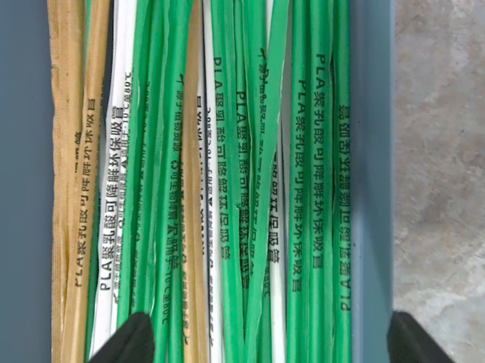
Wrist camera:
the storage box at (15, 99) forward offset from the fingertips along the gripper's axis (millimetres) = 100
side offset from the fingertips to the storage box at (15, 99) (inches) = left: 5.5
